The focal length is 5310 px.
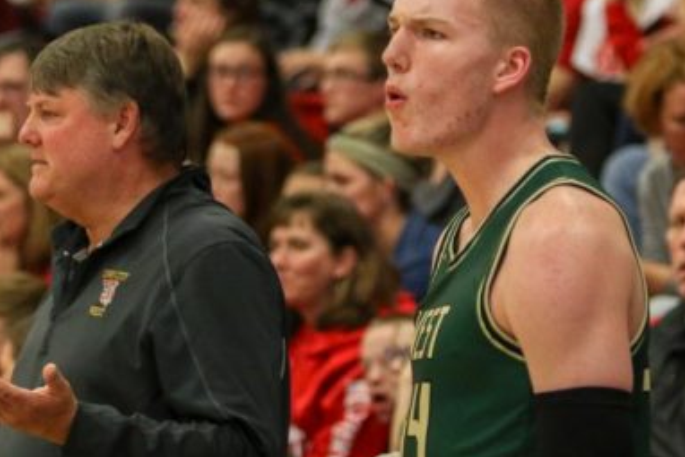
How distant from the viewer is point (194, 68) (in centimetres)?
2209

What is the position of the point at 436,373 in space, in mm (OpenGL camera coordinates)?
(131, -202, -7384)

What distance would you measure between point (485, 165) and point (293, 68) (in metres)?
16.0

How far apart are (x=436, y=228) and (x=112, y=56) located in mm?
8830

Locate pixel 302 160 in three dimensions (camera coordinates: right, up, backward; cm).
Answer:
(-15, 26, -2018)

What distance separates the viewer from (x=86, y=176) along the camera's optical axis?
975 centimetres

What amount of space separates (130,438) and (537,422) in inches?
78.1

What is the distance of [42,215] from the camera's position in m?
18.8

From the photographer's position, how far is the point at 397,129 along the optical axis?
24.9 ft

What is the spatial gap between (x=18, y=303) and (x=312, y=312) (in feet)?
4.17

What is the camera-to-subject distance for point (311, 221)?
1644cm

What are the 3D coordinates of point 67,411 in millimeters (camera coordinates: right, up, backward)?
(-453, -301, -8731)

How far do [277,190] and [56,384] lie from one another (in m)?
10.1

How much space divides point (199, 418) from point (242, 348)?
0.63 feet

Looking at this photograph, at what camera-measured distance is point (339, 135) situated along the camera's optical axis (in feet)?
62.2

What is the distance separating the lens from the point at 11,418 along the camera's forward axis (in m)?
8.64

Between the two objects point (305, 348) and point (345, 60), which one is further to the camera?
point (345, 60)

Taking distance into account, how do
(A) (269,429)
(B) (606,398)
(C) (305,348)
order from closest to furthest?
(B) (606,398), (A) (269,429), (C) (305,348)

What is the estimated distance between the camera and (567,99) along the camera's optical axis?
68.8ft

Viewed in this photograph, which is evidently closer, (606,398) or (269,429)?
(606,398)

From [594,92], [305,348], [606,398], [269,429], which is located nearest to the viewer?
[606,398]

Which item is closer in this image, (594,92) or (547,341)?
(547,341)

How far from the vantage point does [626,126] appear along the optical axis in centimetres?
1963
